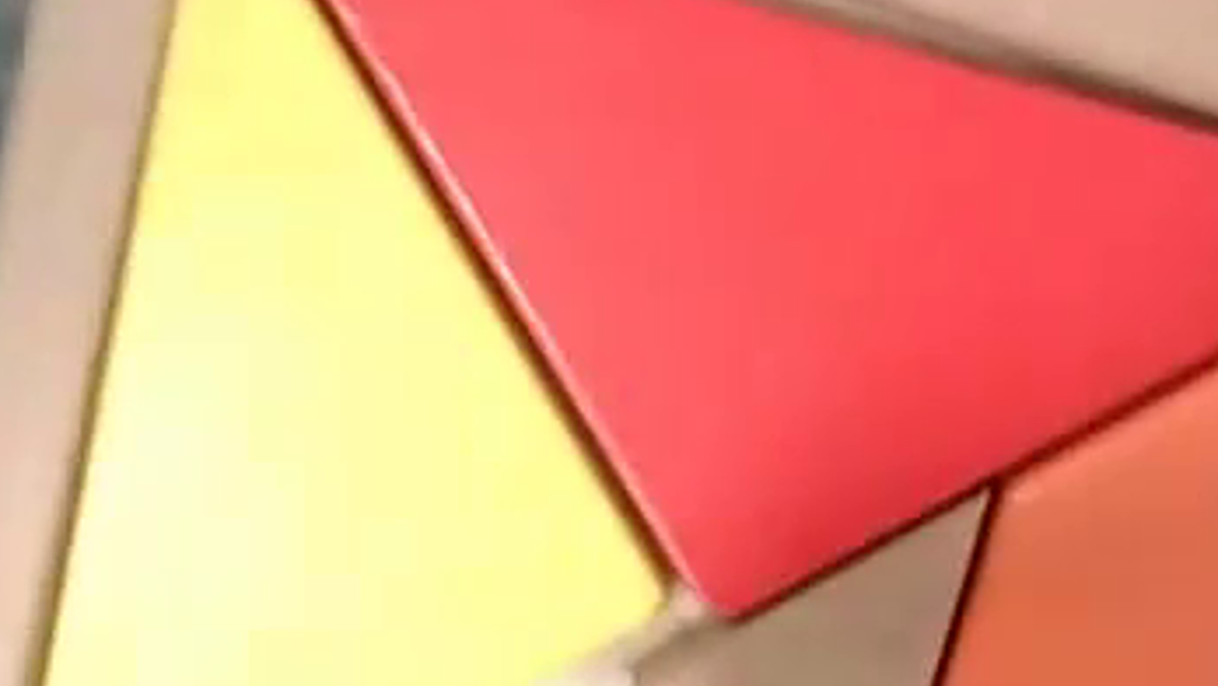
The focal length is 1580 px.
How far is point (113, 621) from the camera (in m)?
0.140
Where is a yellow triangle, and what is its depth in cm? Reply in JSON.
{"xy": [351, 533], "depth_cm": 13.7}
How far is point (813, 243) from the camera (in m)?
0.129
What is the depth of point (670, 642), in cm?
14.1
